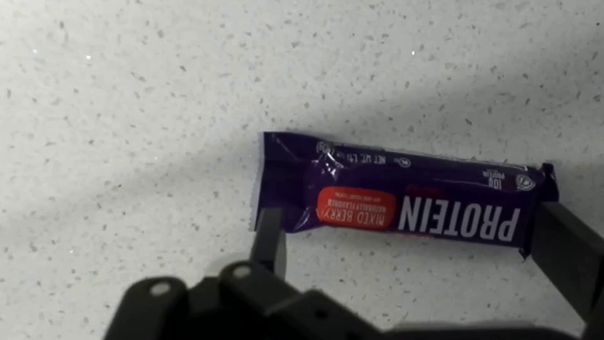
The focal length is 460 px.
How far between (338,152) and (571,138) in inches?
4.51

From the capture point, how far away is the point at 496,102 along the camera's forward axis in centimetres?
21.4

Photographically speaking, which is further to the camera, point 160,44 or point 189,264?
point 189,264

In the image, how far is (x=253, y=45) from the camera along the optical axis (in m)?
0.205

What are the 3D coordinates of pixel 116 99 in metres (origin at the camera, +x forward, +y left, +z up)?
(0.212, 0.084, 0.032)

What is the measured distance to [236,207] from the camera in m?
0.228

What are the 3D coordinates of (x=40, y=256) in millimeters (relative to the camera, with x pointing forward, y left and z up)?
(236, 130, -43)

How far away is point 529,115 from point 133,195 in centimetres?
19.4

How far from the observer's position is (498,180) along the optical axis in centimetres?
21.0

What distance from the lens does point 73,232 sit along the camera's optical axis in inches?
9.12

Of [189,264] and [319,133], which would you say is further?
[189,264]

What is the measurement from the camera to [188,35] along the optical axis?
0.668 feet

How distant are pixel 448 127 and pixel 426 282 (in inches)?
3.29

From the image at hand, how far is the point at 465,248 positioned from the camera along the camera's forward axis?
237mm

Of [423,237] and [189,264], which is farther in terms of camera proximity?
[189,264]

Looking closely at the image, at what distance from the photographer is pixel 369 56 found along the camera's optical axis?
20.7cm

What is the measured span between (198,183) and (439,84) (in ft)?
0.404

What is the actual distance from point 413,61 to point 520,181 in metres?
0.075

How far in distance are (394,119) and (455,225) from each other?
57 millimetres

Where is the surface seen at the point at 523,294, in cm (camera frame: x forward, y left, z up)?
(24.5, -12.0, -6.8)

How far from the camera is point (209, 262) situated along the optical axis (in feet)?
0.779
